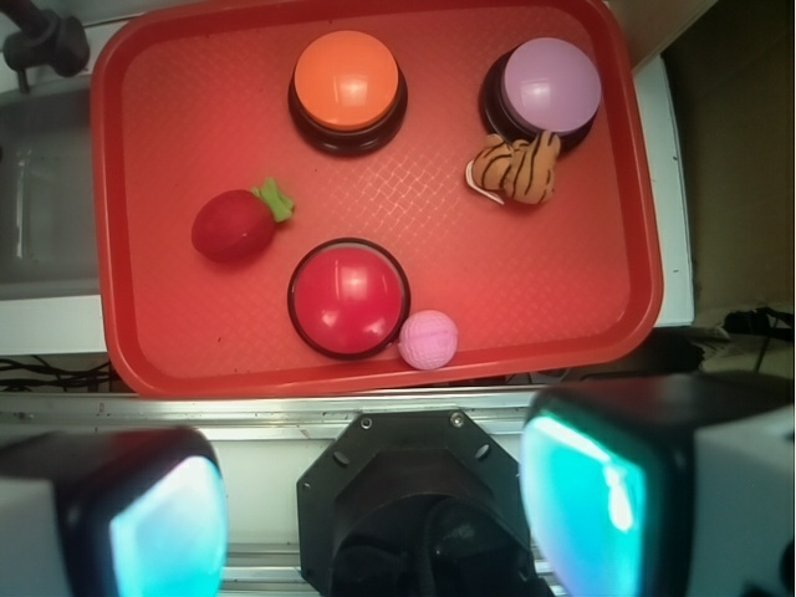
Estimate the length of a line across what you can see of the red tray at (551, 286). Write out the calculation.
Actual size ≈ 40.9 cm
Edge pixels: (96, 208), (647, 175)
Size in the image = sqrt((647 - 96)^2 + (208 - 175)^2) = 552 px
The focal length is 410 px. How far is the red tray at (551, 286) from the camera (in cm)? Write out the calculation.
Distance = focal length * actual size / size in the image = 410 * 40.9 / 552 = 30.4 cm
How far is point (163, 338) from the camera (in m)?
0.29
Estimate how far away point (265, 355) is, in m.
0.29
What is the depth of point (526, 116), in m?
0.27
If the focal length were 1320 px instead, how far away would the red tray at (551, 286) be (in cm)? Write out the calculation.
Distance = focal length * actual size / size in the image = 1320 * 40.9 / 552 = 97.8 cm
